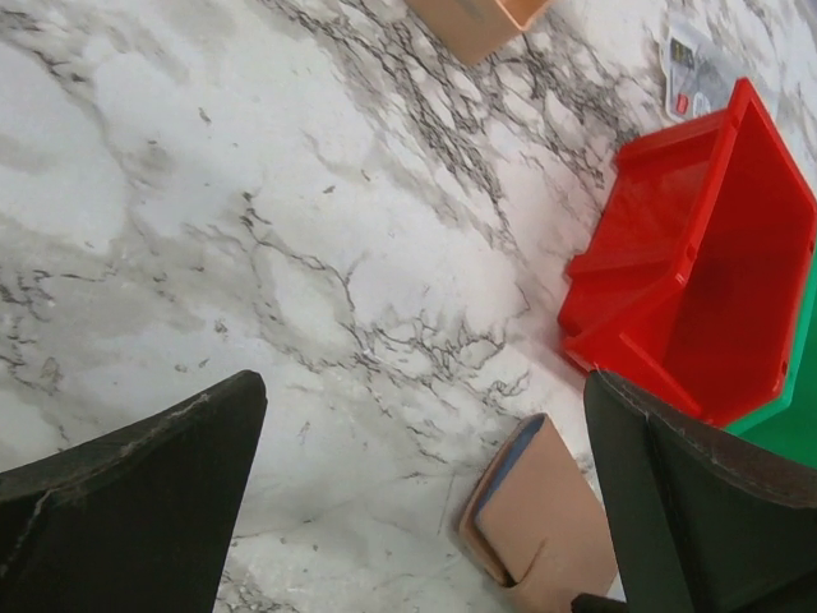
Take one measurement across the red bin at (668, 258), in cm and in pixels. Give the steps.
Real size ~ 13.1 cm
Edges: (610, 199), (804, 286)
Size in the image = sqrt((804 - 610)**2 + (286 - 199)**2) = 213 px
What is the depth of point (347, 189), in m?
0.245
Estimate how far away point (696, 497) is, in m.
0.085
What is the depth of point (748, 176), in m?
0.348
